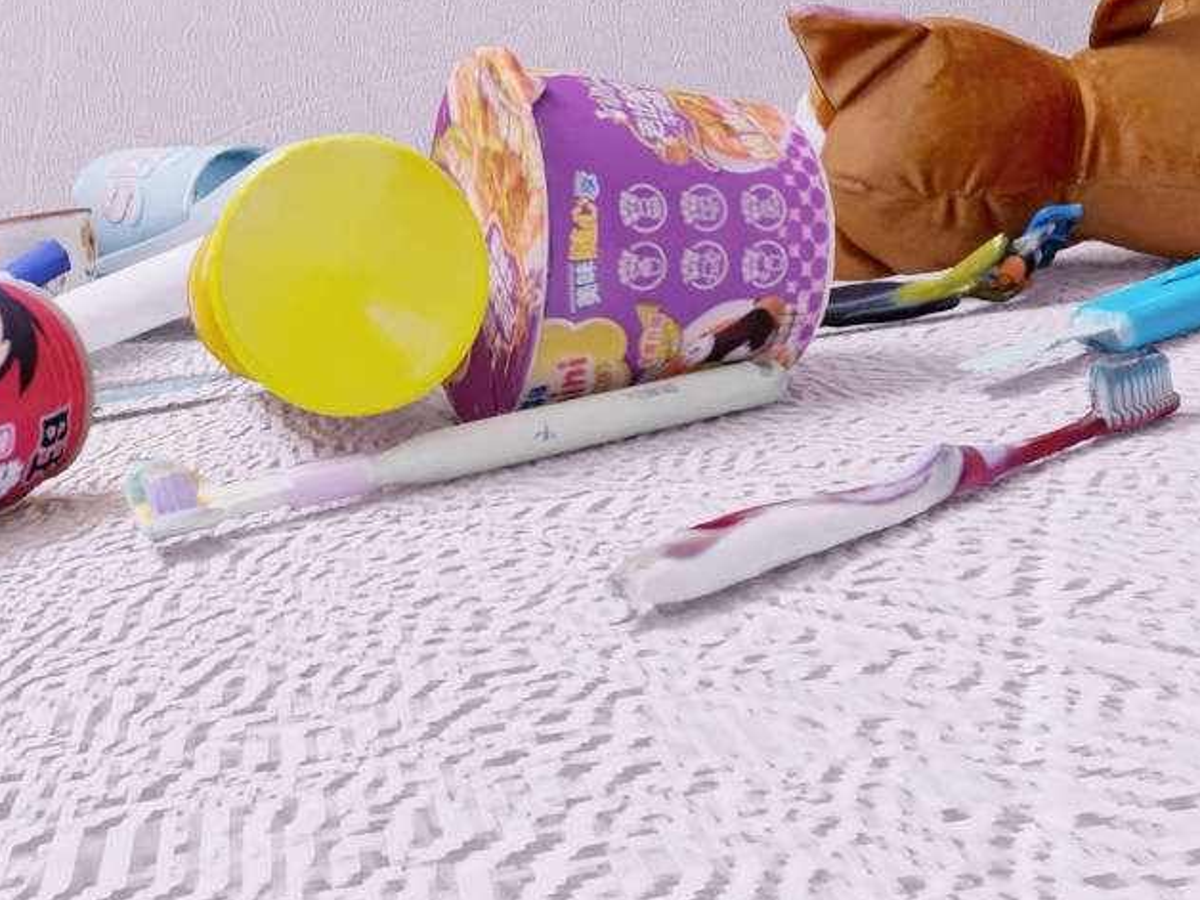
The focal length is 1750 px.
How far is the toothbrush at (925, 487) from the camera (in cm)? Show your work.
Edge pixels: (617, 596), (1169, 371)
Real size across the line of sight ≈ 12.6 cm
Size in pixels = √((1169 − 617)² + (596 − 371)²) = 596 px
Depth = focal length × real size / size in pixels = 1750 × 12.6 / 596 = 37.0 cm
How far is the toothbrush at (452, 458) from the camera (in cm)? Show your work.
Edge pixels: (131, 504), (786, 370)
Real size across the line of sight ≈ 17.3 cm
Size in pixels = √((786 − 131)² + (504 − 370)²) = 669 px
Depth = focal length × real size / size in pixels = 1750 × 17.3 / 669 = 45.3 cm
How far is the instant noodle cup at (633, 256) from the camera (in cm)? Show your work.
Edge pixels: (432, 160), (819, 160)
Real size across the line of sight ≈ 11.5 cm
Size in pixels = 819 − 432 = 387 px
Depth = focal length × real size / size in pixels = 1750 × 11.5 / 387 = 52.0 cm
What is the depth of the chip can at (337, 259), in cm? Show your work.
Edge pixels: (188, 274), (488, 274)
Real size across the line of sight ≈ 9.3 cm
Size in pixels = 488 − 188 = 300 px
Depth = focal length × real size / size in pixels = 1750 × 9.3 / 300 = 54.3 cm
